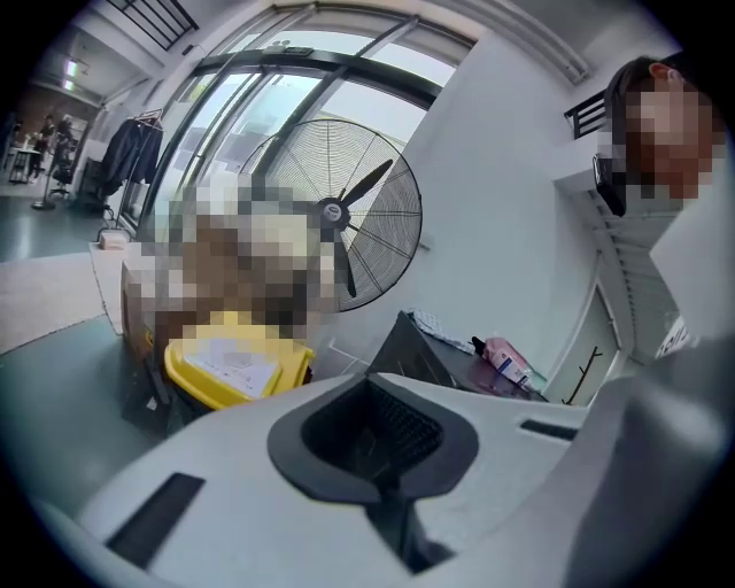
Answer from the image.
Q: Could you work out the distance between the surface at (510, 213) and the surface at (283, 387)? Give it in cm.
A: They're about 153.6cm apart.
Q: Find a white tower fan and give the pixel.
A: There isn't a white tower fan in this view.
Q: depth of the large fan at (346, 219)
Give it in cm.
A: Roughly 65.1cm from the viewpoint.
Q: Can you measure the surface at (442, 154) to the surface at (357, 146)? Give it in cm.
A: Approximately 66.1cm.
